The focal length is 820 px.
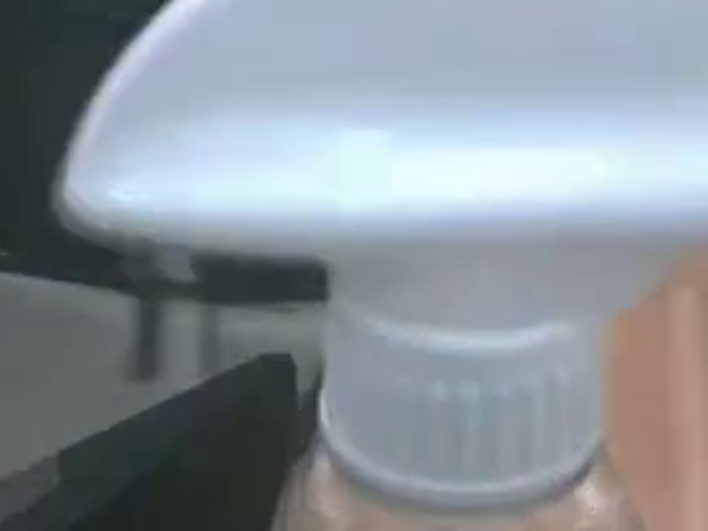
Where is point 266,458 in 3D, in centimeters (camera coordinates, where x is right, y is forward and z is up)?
(-1.0, 10.2, -2.3)

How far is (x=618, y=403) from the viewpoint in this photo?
17.47 inches

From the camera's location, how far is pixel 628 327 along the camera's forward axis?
51.2cm

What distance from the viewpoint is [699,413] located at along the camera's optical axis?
429mm

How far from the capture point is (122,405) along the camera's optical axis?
1700 millimetres

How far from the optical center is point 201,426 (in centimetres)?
8.6

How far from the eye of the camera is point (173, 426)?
8.6 cm

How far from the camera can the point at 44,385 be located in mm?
1773

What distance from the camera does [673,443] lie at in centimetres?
41.0

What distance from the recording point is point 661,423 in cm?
42.5

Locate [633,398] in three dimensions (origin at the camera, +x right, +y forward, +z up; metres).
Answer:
(0.157, 0.445, -0.075)
